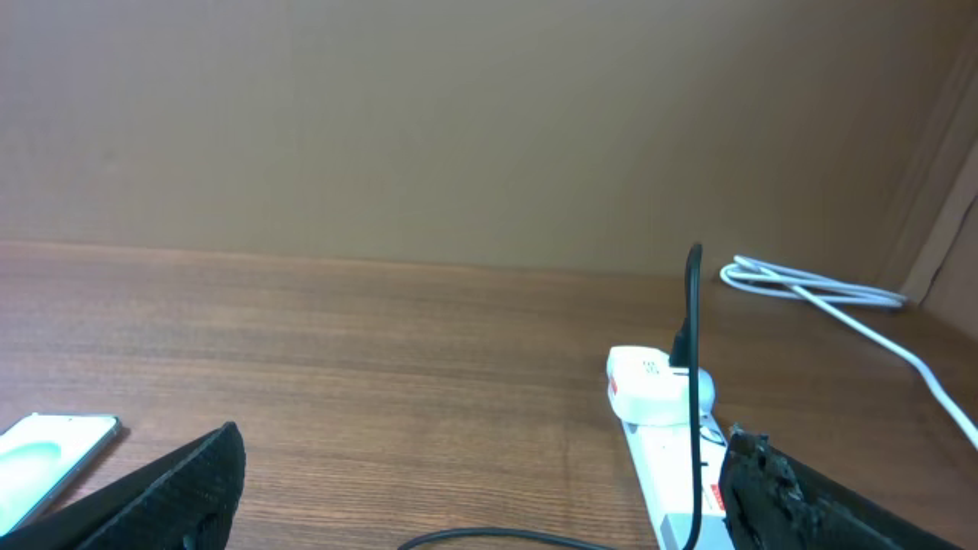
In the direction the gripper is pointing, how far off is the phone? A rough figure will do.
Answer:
17 cm
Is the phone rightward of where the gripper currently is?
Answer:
no
